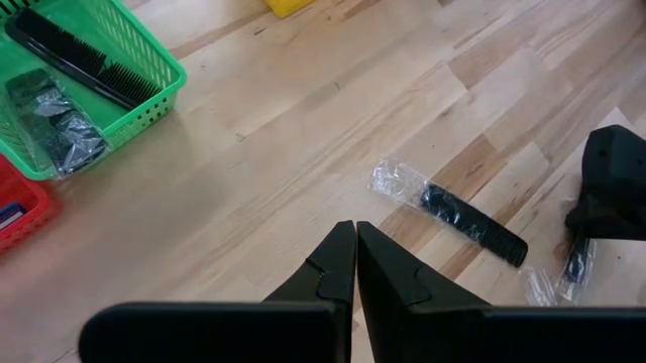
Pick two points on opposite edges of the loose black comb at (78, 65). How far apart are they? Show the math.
Actual size ≈ 3.0 cm
Edge pixels: (70, 78), (90, 46)
Size in the image = √((90 − 70)² + (78 − 46)²) = 38 px
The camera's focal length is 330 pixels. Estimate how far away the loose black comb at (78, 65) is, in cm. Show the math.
Depth = focal length × actual size / size in the image = 330 × 3.0 / 38 = 26.1 cm
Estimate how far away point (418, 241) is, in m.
0.31
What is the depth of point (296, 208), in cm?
28.5
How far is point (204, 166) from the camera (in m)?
0.27
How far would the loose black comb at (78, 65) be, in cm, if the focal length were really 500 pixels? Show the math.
Depth = focal length × actual size / size in the image = 500 × 3.0 / 38 = 39.5 cm
